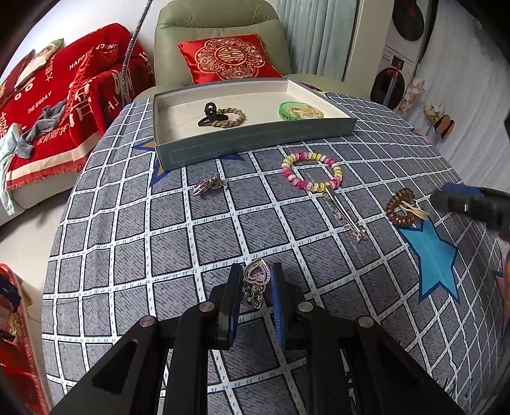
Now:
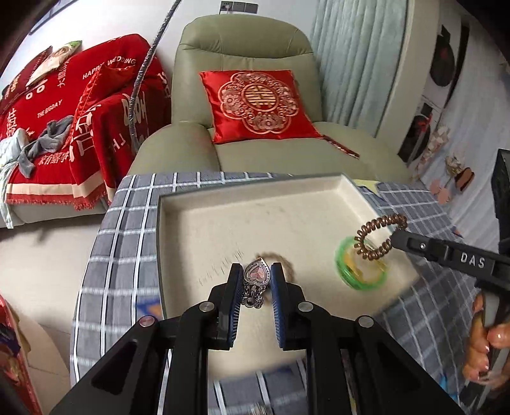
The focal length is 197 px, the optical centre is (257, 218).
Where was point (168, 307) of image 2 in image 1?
[157, 128]
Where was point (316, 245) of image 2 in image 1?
[264, 109]
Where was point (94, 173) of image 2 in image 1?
[92, 134]
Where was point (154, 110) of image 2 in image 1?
[138, 85]
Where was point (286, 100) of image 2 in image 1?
[253, 56]
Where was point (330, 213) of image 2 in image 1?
[279, 99]
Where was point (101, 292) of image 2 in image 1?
[108, 150]
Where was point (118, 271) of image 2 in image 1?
[122, 139]
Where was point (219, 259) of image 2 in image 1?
[194, 116]
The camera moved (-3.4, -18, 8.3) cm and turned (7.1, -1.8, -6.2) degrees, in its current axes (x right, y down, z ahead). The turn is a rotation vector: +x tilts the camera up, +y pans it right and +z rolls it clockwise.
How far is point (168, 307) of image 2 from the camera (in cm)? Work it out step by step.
In image 1: (157, 128)
Lens distortion: too large to triangulate
Depth by eye ≈ 14.7 cm
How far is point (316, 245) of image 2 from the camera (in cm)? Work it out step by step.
In image 1: (264, 109)
Lens distortion: too large to triangulate
Depth by eye ≈ 23.8 cm
